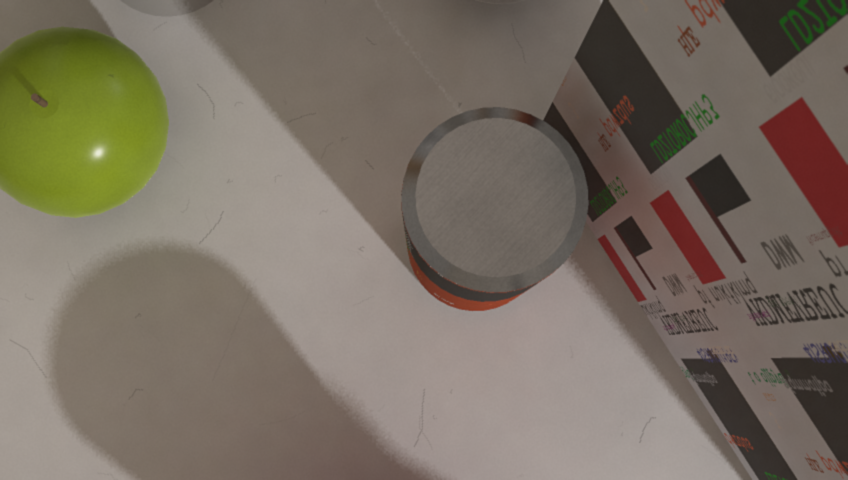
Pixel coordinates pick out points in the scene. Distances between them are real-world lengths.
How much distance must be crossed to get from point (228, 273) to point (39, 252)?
0.246 ft

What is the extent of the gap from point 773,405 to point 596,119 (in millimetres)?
102

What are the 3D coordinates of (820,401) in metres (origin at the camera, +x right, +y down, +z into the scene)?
(0.105, 0.043, 0.310)

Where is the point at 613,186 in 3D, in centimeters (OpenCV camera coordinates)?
(6.2, -1.8, 38.5)

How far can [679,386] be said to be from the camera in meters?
0.46

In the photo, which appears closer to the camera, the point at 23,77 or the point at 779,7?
the point at 779,7

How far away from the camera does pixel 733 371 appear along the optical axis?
1.245ft

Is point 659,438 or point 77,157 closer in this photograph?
point 77,157

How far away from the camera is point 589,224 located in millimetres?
459

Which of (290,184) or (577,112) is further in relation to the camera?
(290,184)

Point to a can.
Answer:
(491, 207)

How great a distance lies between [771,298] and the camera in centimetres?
29.7

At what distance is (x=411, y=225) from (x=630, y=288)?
154mm

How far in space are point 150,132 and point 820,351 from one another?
0.25 m

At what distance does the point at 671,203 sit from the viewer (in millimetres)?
333

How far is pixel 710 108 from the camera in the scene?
0.850 ft

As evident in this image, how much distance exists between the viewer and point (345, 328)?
45.8 cm

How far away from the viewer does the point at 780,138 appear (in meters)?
0.23
